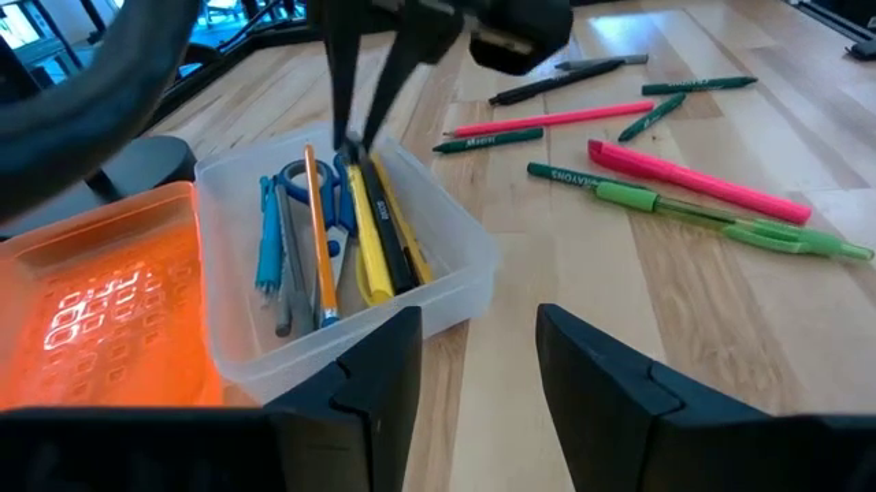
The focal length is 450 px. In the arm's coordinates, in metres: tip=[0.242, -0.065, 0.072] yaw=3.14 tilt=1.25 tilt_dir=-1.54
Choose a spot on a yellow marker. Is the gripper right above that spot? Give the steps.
Yellow marker: at (367, 246)
Where the gripper would land: (492, 482)
Offset right in the picture ≈ -0.058 m
Offset up in the picture ≈ 0.123 m
Picture right, in the arm's axes = (cos(yaw), sin(yaw)) = (cos(3.14), sin(3.14)) = (-1.000, 0.002)
Picture up, in the arm's axes = (-sin(yaw), cos(yaw)) = (-0.002, -1.000)
Move = offset right · picture right + offset up · picture up = -0.058 · (-1.000, 0.002) + 0.123 · (-0.002, -1.000) = (0.058, -0.123) m
Goal = tip + move = (0.242, -0.065) + (0.058, -0.123) = (0.300, -0.188) m
Distance to move = √(0.058² + (-0.123)²) = 0.136 m
Lined up (within 0.02 m)? 0.136 ≥ 0.02, so no
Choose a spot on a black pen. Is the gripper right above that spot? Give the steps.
Black pen: at (394, 243)
Where the gripper would land: (492, 482)
Offset right in the picture ≈ -0.043 m
Offset up in the picture ≈ 0.126 m
Picture right, in the arm's axes = (cos(yaw), sin(yaw)) = (cos(3.14), sin(3.14)) = (-1.000, 0.002)
Picture up, in the arm's axes = (-sin(yaw), cos(yaw)) = (-0.002, -1.000)
Move = offset right · picture right + offset up · picture up = -0.043 · (-1.000, 0.002) + 0.126 · (-0.002, -1.000) = (0.043, -0.126) m
Goal = tip + move = (0.242, -0.065) + (0.043, -0.126) = (0.285, -0.191) m
Distance to move = √(0.043² + (-0.126)²) = 0.133 m
Lined up (within 0.02 m)? 0.133 ≥ 0.02, so no
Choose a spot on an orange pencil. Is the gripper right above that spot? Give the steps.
Orange pencil: at (318, 233)
Where the gripper would land: (492, 482)
Offset right in the picture ≈ -0.089 m
Offset up in the picture ≈ 0.136 m
Picture right, in the arm's axes = (cos(yaw), sin(yaw)) = (cos(3.14), sin(3.14)) = (-1.000, 0.002)
Picture up, in the arm's axes = (-sin(yaw), cos(yaw)) = (-0.002, -1.000)
Move = offset right · picture right + offset up · picture up = -0.089 · (-1.000, 0.002) + 0.136 · (-0.002, -1.000) = (0.089, -0.136) m
Goal = tip + move = (0.242, -0.065) + (0.089, -0.136) = (0.331, -0.201) m
Distance to move = √(0.089² + (-0.136)²) = 0.163 m
Lined up (within 0.02 m)? 0.163 ≥ 0.02, so no
